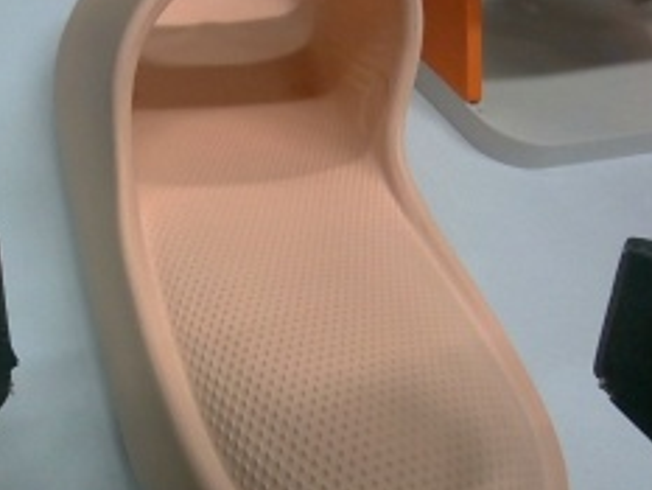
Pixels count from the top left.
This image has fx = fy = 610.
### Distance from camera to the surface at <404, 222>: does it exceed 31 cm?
no

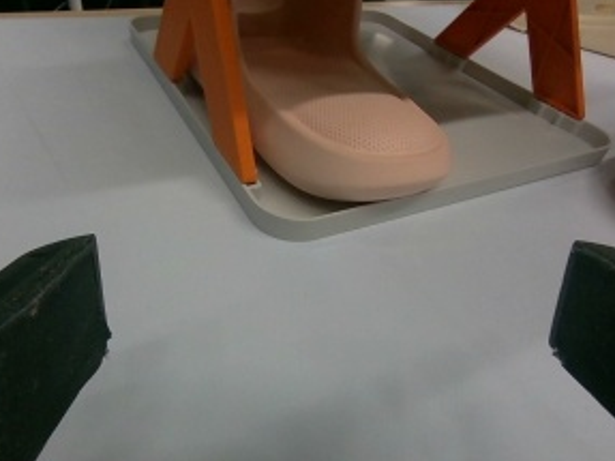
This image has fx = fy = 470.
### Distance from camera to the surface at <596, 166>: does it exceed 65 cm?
no

